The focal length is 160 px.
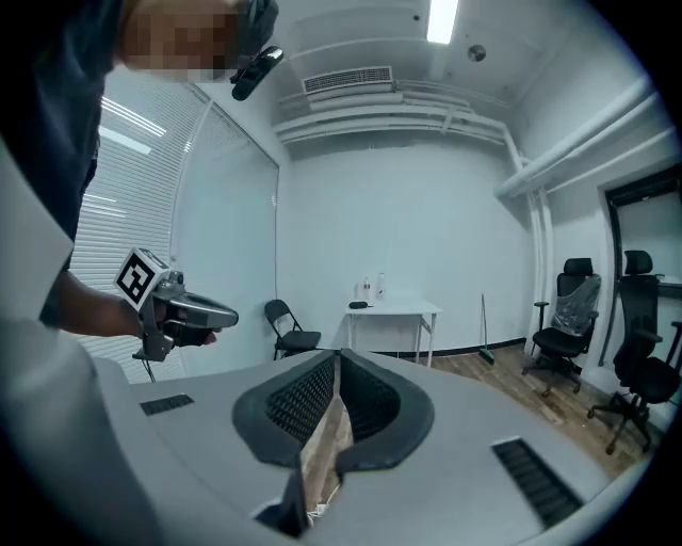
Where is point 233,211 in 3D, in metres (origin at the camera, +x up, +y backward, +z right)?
(0.489, -1.172, -0.881)

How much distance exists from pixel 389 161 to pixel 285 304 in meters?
2.18

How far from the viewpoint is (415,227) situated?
1719 mm

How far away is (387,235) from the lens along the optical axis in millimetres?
1781

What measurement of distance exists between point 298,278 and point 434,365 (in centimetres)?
193.5

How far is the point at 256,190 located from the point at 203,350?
1.48 m

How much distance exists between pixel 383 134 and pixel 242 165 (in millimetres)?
1806

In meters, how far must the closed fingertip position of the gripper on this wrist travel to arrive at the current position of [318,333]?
1.78

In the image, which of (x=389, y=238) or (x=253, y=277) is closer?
(x=253, y=277)

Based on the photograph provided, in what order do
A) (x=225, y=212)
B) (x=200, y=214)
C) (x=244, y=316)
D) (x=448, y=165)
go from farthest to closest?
1. (x=448, y=165)
2. (x=244, y=316)
3. (x=225, y=212)
4. (x=200, y=214)

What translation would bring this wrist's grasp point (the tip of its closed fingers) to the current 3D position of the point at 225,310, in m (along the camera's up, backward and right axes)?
(-0.013, -0.115, -0.174)

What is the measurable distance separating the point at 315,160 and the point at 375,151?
2.624 ft

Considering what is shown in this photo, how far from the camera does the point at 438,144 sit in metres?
1.62

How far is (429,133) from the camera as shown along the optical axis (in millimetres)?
1636

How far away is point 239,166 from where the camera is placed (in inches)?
45.75

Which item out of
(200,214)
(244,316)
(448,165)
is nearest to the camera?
(200,214)

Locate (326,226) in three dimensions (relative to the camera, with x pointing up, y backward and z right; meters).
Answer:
(0.524, -1.908, -0.146)

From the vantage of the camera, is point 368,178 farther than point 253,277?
Yes

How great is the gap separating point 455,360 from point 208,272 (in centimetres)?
261.9

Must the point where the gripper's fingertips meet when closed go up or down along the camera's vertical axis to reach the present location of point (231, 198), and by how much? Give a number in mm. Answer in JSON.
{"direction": "up", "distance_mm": 644}

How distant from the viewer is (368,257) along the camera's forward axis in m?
1.83

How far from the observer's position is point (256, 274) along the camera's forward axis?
147.3 centimetres

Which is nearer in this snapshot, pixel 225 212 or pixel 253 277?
pixel 225 212

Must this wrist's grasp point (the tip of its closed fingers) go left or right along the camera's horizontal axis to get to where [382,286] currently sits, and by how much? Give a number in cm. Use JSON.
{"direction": "right", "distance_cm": 49.1}

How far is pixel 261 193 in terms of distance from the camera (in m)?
1.52

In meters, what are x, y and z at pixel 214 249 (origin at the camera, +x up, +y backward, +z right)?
(0.151, -1.002, -0.905)

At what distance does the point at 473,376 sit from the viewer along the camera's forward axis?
3.843ft
